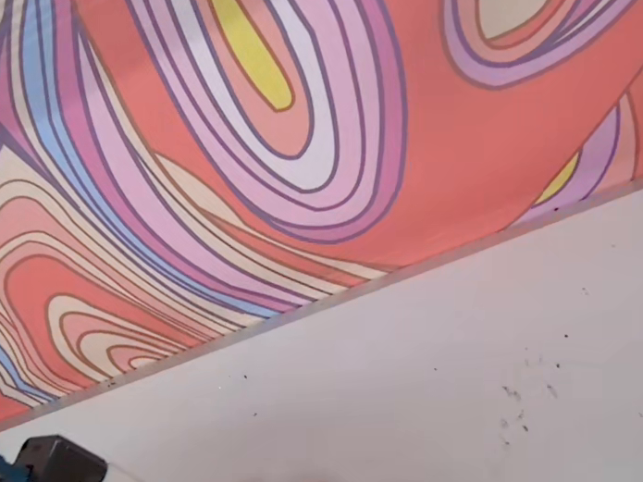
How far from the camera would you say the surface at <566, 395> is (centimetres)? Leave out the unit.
44.6
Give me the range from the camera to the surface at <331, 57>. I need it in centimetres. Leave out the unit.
53.0
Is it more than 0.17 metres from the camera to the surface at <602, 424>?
Yep.
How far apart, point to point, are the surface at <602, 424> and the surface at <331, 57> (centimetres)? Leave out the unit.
33.0
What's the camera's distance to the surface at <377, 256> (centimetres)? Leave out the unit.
63.0
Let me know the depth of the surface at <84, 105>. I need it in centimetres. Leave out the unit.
53.8
